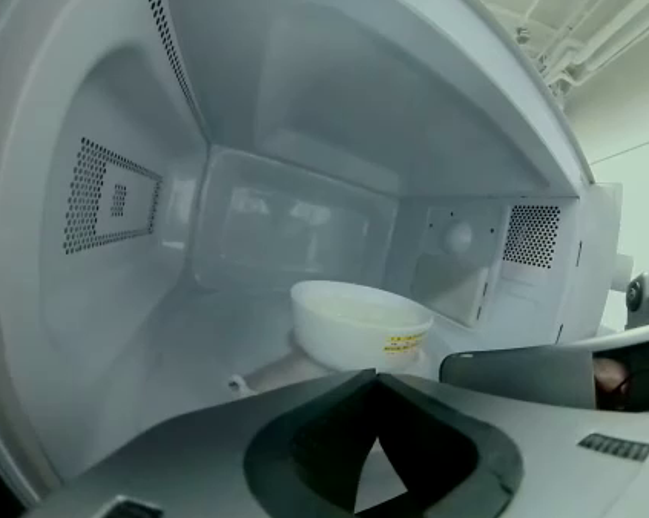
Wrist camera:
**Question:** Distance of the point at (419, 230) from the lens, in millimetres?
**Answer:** 291 mm.

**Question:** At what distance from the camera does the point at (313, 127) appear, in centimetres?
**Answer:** 17.4 cm.

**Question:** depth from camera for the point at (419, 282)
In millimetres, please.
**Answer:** 277 mm.

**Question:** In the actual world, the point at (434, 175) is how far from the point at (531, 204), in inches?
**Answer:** 3.8 in.

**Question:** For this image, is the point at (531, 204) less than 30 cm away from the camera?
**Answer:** Yes.

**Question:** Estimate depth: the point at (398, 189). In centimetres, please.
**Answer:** 28.8 cm.

